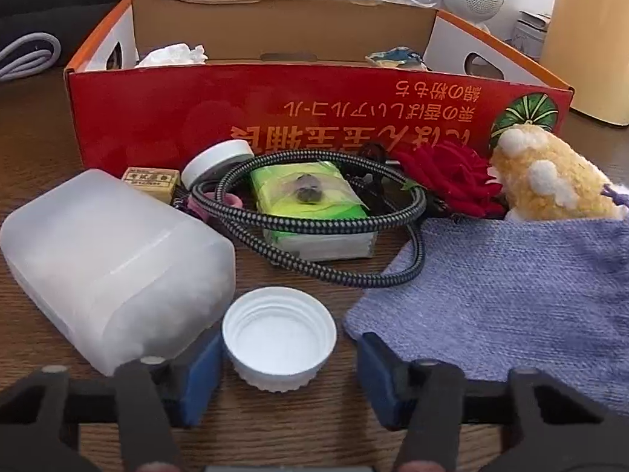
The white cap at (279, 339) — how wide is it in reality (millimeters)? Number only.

39

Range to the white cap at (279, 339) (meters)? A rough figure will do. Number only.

0.15

